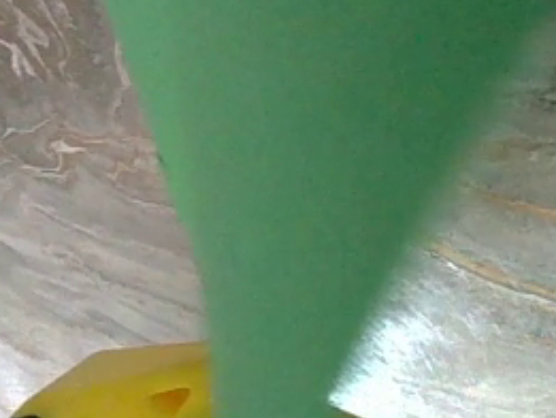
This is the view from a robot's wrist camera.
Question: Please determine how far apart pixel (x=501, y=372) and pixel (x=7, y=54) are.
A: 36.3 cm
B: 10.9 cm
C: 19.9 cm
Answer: B

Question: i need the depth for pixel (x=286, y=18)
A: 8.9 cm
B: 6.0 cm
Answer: A

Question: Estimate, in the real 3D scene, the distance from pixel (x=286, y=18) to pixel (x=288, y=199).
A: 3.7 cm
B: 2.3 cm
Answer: B

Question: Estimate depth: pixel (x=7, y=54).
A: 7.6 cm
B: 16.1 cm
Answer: B

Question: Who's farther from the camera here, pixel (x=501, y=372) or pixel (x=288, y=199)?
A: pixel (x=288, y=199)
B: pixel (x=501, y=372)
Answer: B

